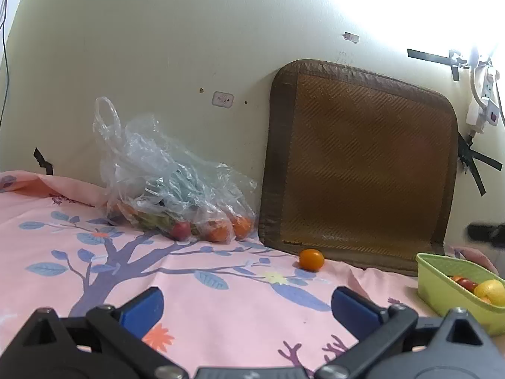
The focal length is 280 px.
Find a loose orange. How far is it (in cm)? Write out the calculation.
Pixel: (311, 259)
Edge pixels: (298, 258), (324, 261)
Size in pixels = sqrt((324 - 298)^2 + (261 - 258)^2) = 26 px
Actual size: about 3.5 cm
Distance = focal length * actual size / size in pixels = 280 * 3.5 / 26 = 37.7 cm
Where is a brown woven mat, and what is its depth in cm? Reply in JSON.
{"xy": [360, 166], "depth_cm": 43.1}
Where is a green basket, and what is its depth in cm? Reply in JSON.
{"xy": [443, 290], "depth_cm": 27.1}
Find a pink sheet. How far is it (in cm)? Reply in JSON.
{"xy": [39, 237], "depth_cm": 26.3}
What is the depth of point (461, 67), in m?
0.372
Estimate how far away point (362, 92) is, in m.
0.395
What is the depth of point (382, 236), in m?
0.462
